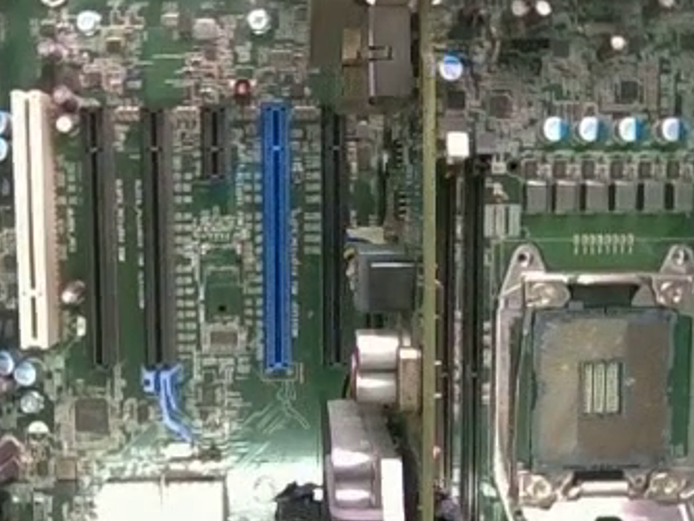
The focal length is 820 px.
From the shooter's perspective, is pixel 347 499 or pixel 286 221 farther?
pixel 286 221

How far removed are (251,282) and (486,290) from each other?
0.08 m

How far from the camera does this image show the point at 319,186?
28.3 centimetres

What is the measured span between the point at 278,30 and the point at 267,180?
0.169ft

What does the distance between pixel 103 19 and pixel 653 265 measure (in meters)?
0.21

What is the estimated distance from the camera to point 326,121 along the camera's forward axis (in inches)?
11.09

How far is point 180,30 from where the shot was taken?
0.917 feet

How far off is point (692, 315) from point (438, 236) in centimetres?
9.6

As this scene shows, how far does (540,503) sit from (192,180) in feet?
0.55

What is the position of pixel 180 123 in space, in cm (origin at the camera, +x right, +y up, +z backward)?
(-5.7, 4.7, -28.1)

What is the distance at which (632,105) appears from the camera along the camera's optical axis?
0.948ft

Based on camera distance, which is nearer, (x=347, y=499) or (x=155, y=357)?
(x=347, y=499)

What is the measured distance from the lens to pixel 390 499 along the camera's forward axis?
0.12 metres

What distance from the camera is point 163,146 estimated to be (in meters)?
0.28

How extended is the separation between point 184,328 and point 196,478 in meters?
0.05

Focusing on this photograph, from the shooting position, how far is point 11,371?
0.28 metres

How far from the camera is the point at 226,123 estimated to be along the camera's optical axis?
0.28 meters

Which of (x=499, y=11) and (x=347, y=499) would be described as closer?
(x=347, y=499)

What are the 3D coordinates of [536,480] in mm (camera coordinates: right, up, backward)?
(67, -78, -292)

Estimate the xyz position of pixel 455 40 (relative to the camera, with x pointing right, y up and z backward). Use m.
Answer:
(0.037, 0.076, -0.284)

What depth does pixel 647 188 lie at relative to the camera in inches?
11.29
